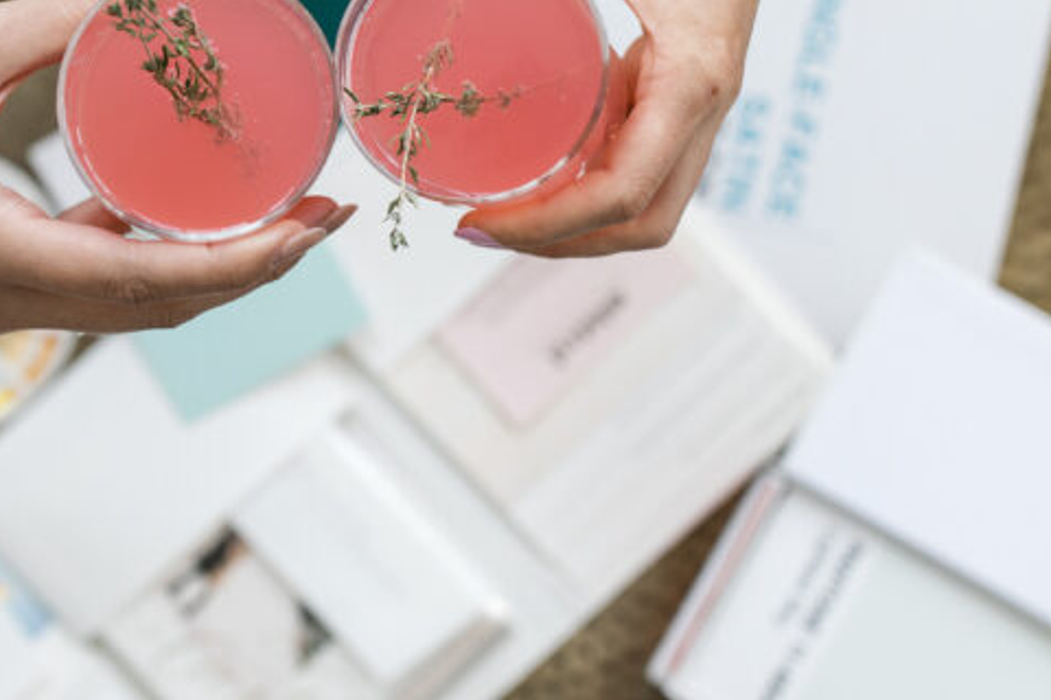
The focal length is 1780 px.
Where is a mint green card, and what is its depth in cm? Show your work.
Pixel: (255, 335)
Edge pixels: (163, 383), (353, 287)
Apparent size = sqrt((353 - 163)^2 + (383 - 287)^2) = 213 px
Actual size ≈ 9.1 cm
Depth = focal length * actual size / apparent size = 1780 * 9.1 / 213 = 76.0 cm
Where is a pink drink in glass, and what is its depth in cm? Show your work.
Pixel: (191, 149)
Edge pixels: (84, 182), (320, 36)
Apparent size = sqrt((320 - 84)^2 + (182 - 36)^2) = 278 px
Actual size ≈ 8.9 cm
Depth = focal length * actual size / apparent size = 1780 * 8.9 / 278 = 57.0 cm
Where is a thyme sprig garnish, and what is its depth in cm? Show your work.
Pixel: (414, 125)
Edge pixels: (388, 250), (454, 47)
Apparent size = sqrt((454 - 388)^2 + (250 - 47)^2) = 213 px
Actual size ≈ 6.6 cm
Depth = focal length * actual size / apparent size = 1780 * 6.6 / 213 = 55.2 cm
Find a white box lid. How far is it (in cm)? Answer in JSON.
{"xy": [1019, 453], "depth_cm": 73.8}
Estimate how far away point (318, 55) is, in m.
0.568
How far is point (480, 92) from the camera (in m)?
0.560
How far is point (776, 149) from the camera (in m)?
0.779
